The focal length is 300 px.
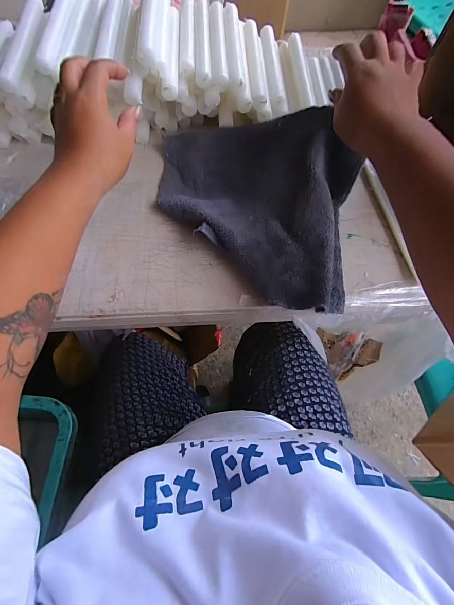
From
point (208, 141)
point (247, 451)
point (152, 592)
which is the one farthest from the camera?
point (208, 141)

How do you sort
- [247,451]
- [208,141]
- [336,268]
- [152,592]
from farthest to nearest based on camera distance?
[208,141] > [336,268] > [247,451] > [152,592]

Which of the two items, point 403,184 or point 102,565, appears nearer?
point 102,565

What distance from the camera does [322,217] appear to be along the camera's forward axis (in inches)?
16.47

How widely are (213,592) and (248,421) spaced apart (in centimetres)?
26.0

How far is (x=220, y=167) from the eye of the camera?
1.497 feet

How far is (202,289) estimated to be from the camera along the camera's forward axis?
15.73 inches

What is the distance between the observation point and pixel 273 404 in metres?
0.474

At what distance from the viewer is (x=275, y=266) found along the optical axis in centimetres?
40.7

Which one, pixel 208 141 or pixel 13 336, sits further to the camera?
pixel 208 141

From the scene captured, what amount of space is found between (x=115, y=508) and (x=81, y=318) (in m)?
0.246

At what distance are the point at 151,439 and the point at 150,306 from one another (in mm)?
203

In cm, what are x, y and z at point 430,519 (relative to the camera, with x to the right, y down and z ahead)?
(11.3, 12.1, 16.9)

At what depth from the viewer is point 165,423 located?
0.465 metres

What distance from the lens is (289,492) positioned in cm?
18.1

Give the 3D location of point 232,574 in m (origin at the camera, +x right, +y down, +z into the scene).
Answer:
(0.003, 0.138, 0.154)

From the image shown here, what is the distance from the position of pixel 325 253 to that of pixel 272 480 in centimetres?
29.8

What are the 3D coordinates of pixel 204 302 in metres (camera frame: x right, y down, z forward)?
(-0.029, 0.000, 0.393)

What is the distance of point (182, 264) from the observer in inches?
16.25

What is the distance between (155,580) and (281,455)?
99mm

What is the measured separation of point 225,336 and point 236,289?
0.771 meters

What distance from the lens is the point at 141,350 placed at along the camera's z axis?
0.561 meters

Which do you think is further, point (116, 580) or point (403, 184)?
point (403, 184)
